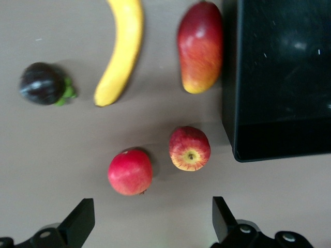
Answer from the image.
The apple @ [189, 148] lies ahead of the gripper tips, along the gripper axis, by 14.9 centimetres.
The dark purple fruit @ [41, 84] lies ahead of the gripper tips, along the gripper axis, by 12.2 centimetres.
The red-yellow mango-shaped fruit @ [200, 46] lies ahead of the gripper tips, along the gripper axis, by 10.5 centimetres.
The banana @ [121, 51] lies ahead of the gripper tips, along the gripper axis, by 12.6 centimetres.
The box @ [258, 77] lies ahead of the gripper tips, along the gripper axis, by 17.6 centimetres.
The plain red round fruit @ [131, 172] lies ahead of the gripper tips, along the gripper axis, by 16.4 centimetres.
